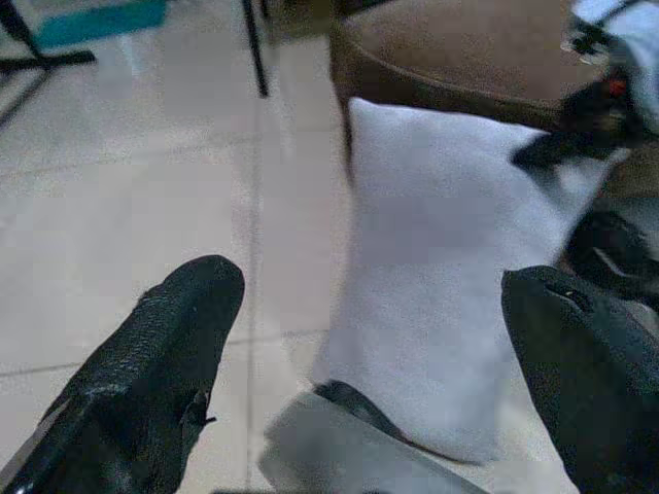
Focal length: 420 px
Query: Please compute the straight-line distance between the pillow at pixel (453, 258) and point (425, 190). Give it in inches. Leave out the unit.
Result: 3.1
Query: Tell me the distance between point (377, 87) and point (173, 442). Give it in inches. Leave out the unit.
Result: 20.8
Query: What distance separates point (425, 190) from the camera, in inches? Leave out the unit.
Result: 16.9
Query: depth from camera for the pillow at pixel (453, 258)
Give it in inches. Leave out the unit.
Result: 17.3
